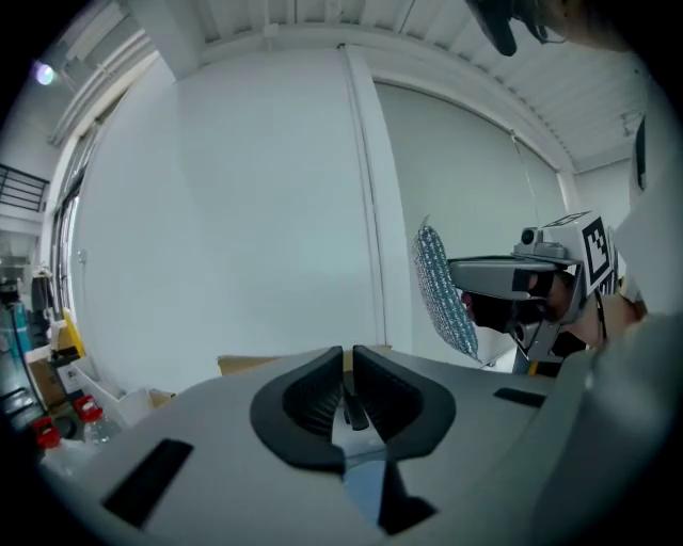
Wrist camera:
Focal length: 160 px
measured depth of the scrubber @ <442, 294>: 0.12 m
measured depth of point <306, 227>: 0.50 m
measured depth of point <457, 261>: 0.13 m
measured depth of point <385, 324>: 0.51 m
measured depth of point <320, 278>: 0.50 m
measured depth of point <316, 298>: 0.50 m
